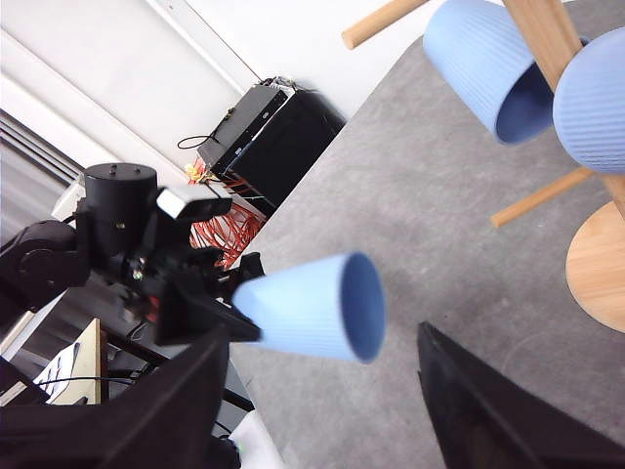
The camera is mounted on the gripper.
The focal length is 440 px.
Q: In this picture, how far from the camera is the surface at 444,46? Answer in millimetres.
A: 342 mm
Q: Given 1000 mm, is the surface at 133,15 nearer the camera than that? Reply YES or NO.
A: NO
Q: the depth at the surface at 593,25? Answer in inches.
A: 24.3 in
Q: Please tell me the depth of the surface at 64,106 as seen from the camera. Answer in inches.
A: 80.1 in
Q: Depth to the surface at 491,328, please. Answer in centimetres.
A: 45.1 cm
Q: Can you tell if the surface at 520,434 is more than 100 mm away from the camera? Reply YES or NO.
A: NO
